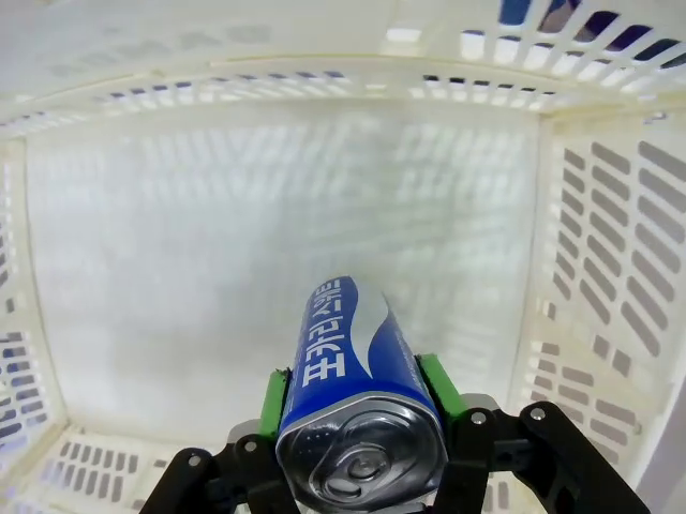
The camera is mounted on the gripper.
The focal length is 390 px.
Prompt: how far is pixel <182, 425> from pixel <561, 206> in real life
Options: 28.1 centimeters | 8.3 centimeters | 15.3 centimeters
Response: 28.1 centimeters

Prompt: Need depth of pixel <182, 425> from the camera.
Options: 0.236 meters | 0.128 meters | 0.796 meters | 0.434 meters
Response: 0.236 meters

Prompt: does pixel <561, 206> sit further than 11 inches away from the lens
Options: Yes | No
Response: No

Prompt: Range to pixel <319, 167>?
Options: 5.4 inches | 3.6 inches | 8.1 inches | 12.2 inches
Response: 8.1 inches

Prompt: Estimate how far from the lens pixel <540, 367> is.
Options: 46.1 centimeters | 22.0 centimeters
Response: 22.0 centimeters

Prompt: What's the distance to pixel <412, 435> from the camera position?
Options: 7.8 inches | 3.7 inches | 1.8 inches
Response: 3.7 inches

